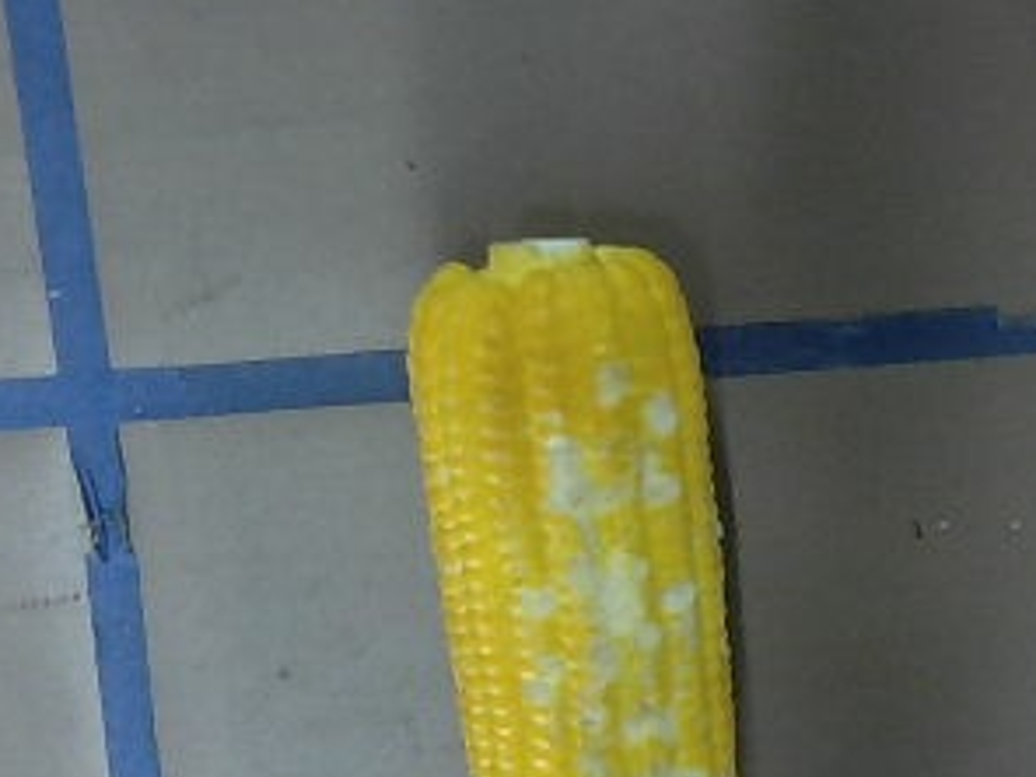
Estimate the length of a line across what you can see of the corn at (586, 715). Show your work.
Real size ~ 4.7 cm
Endpoints: (467, 733), (730, 695)
Size in the image = sqrt((730 - 467)**2 + (733 - 695)**2) = 266 px
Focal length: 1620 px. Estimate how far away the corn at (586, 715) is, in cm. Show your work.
Distance = focal length * real size / size in the image = 1620 * 4.7 / 266 = 28.6 cm
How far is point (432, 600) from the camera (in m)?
0.321
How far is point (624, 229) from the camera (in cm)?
30.9
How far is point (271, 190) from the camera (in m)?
0.305
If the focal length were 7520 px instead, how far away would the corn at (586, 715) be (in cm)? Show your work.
Distance = focal length * real size / size in the image = 7520 * 4.7 / 266 = 132.9 cm
